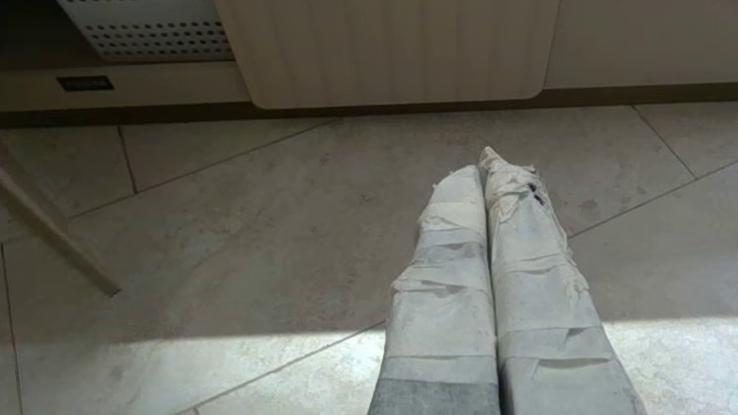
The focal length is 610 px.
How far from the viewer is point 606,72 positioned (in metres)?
0.852

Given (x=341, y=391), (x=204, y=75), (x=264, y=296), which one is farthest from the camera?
(x=204, y=75)

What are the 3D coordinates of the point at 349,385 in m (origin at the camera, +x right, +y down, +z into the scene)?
(-0.021, 0.212, 0.732)

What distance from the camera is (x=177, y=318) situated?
809mm

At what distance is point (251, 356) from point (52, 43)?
0.581m

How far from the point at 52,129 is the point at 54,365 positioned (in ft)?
1.301

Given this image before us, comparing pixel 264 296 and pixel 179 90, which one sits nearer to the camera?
pixel 264 296

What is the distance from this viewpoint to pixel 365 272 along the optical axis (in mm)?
811

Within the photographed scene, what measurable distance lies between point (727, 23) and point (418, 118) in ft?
1.471

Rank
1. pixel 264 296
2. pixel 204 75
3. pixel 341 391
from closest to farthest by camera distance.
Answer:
pixel 341 391, pixel 264 296, pixel 204 75

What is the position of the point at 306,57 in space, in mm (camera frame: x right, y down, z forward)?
(-81, -201, 830)

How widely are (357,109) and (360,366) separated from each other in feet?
1.339

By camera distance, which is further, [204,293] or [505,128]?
[505,128]

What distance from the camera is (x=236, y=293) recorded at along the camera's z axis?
2.686 ft

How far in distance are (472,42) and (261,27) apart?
270 millimetres

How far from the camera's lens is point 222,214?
88.9 cm

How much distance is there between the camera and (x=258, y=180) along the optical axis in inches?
35.97

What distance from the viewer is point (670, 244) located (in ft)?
2.556

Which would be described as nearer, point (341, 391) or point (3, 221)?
point (341, 391)

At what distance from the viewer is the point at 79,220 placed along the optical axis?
0.912 m

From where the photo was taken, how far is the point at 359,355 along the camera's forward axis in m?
0.750

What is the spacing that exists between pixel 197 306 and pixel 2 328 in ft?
0.820

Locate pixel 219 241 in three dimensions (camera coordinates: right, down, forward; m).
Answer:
(-0.203, 0.047, 0.864)
